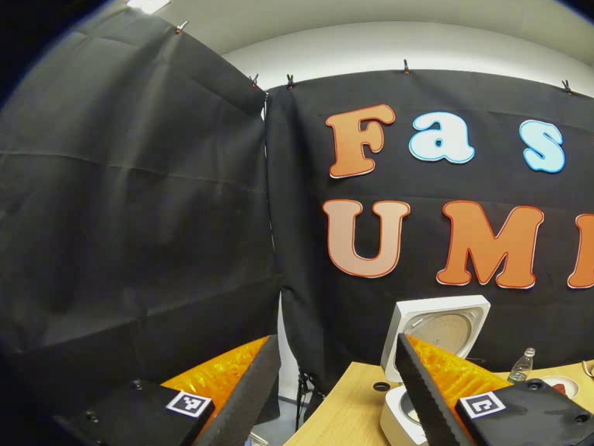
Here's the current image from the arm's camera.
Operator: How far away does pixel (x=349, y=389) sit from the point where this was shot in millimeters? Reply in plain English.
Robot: 598 millimeters, roughly.
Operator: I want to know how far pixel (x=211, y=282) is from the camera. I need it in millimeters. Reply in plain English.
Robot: Roughly 712 millimeters.
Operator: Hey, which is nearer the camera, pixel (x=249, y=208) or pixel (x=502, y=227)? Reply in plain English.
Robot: Pixel (x=502, y=227), I think.
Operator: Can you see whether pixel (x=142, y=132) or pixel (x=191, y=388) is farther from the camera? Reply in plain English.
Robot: Pixel (x=142, y=132), by depth.
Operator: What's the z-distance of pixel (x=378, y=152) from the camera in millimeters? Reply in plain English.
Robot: Looks like 837 millimeters.
